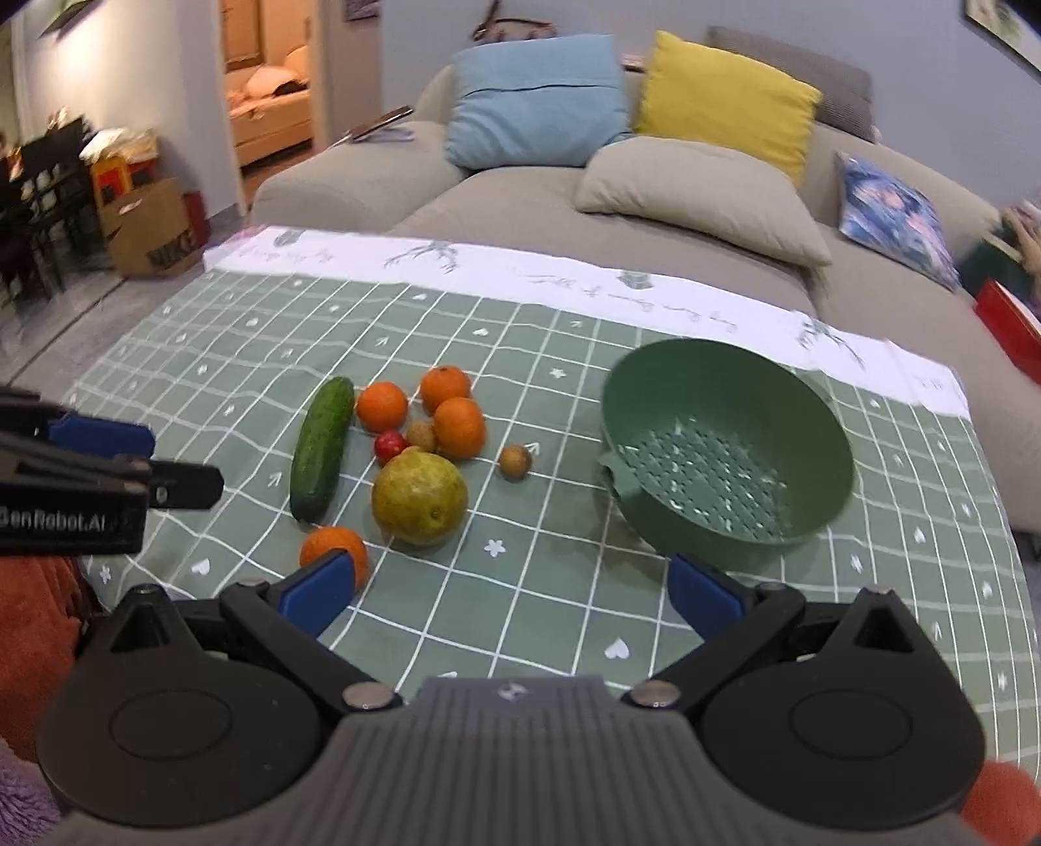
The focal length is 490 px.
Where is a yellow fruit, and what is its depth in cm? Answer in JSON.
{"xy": [421, 494], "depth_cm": 29.1}
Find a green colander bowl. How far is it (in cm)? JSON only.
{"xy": [728, 462], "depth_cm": 39.5}
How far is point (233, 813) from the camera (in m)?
0.032
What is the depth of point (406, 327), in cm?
52.1
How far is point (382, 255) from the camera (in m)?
0.662
